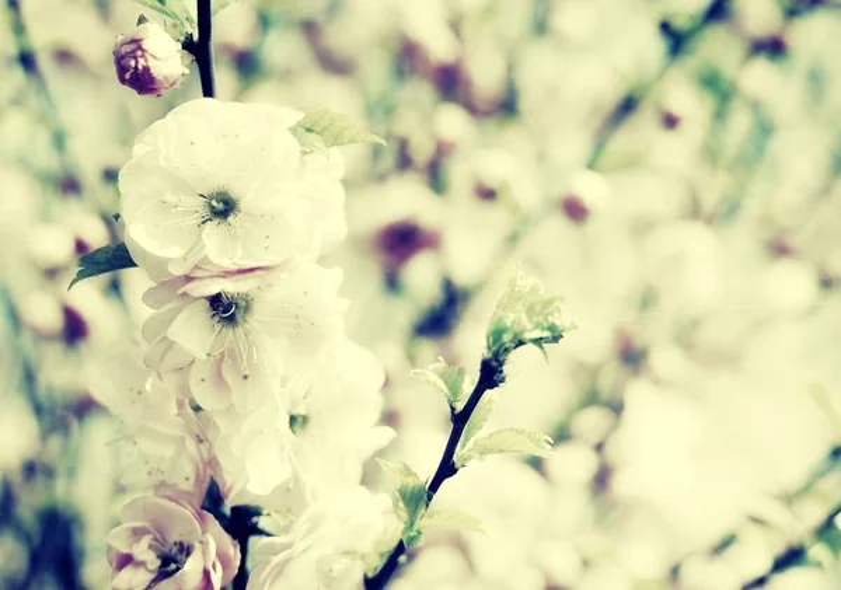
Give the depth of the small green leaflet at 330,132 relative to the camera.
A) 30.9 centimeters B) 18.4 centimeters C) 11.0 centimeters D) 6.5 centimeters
B)

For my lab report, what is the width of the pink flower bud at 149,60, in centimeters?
1.2 centimeters

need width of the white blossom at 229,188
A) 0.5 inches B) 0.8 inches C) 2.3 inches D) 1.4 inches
D)

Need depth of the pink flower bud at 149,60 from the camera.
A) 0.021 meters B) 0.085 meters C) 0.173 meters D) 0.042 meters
C)

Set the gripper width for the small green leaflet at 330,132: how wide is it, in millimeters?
7 millimeters

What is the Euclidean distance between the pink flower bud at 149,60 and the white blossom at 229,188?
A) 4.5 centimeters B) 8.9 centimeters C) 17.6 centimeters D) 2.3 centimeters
D)

